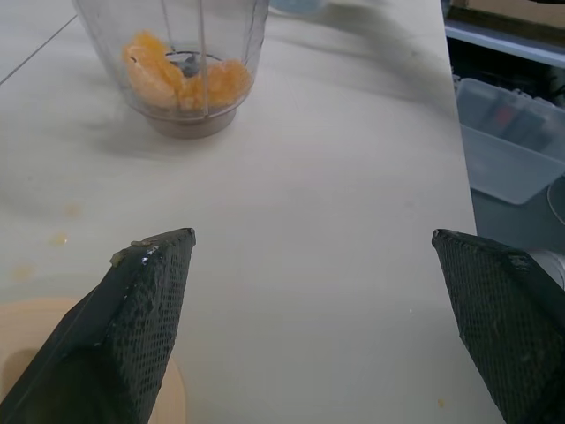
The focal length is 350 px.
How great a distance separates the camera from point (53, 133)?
252 millimetres

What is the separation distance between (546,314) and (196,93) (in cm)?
21.0

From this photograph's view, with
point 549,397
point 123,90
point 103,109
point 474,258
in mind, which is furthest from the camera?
point 103,109

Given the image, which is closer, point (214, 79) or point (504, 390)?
point (504, 390)

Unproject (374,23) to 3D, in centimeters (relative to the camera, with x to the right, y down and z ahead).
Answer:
(11.2, -22.2, 40.7)

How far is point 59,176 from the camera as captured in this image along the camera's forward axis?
0.756 feet

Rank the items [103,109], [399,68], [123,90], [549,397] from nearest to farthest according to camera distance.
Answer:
1. [549,397]
2. [123,90]
3. [103,109]
4. [399,68]

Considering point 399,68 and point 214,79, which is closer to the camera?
point 214,79

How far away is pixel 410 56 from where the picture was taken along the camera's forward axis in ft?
1.215

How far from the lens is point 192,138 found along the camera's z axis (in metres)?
0.253

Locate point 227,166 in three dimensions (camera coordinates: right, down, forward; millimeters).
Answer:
(-37, -32, 247)

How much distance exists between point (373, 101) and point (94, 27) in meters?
0.224

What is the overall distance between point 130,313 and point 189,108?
0.620 feet

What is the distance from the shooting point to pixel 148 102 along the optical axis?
0.709 feet

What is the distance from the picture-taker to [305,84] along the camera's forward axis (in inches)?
12.38

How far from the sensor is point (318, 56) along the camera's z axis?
346 millimetres

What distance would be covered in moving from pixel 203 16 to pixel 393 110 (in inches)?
7.49

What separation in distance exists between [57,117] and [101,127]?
0.036m

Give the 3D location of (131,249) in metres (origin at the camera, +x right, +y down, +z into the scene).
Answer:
(-0.033, 0.008, 0.076)

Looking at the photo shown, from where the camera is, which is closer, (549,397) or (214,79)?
(549,397)

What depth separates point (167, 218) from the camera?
218 mm

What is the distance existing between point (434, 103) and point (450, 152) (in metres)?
0.065

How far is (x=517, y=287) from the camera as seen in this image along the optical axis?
0.215 feet
